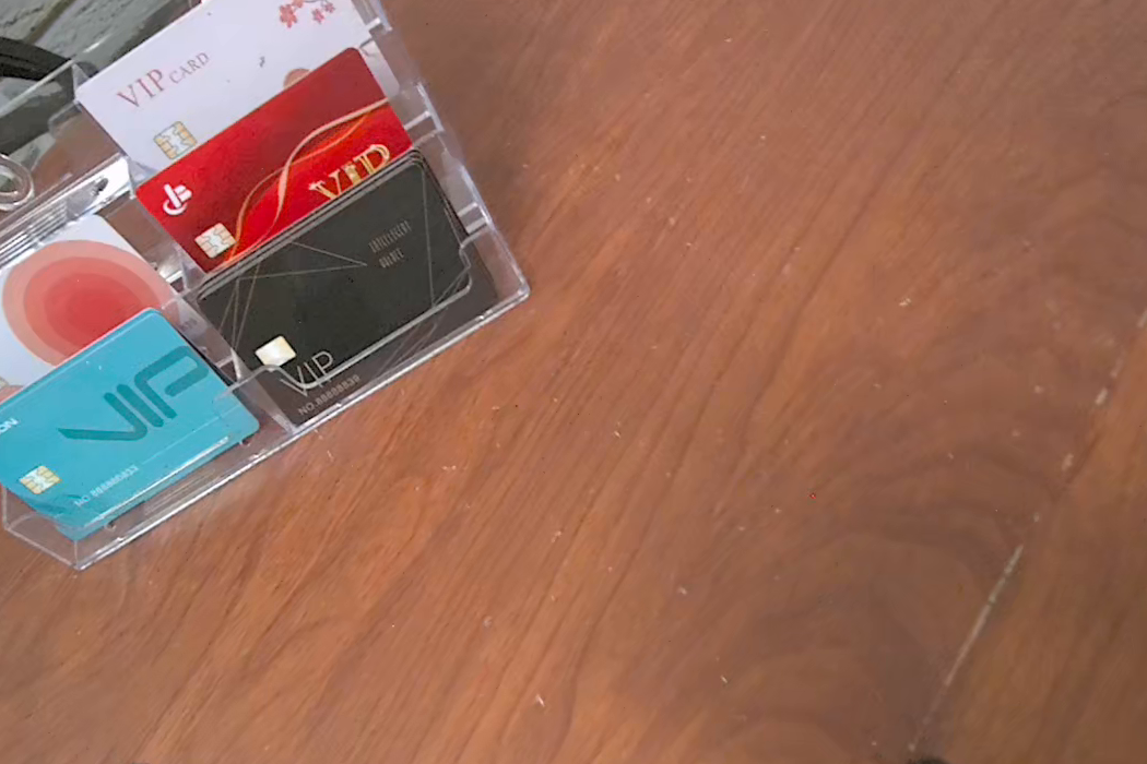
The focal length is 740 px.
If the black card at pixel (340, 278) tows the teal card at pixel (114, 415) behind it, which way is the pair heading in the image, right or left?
right
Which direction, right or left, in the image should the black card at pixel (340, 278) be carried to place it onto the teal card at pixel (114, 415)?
left
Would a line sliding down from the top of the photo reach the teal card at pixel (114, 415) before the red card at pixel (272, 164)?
no
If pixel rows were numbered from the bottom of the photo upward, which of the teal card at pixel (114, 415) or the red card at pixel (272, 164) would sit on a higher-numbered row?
the red card
